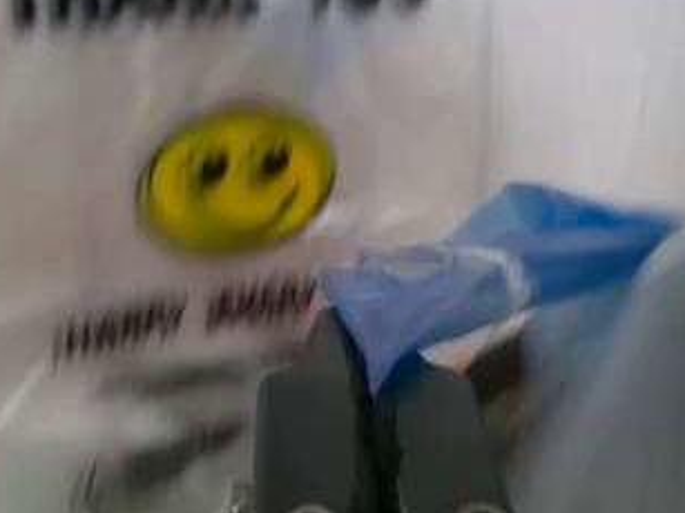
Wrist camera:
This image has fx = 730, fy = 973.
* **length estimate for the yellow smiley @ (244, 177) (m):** 0.112
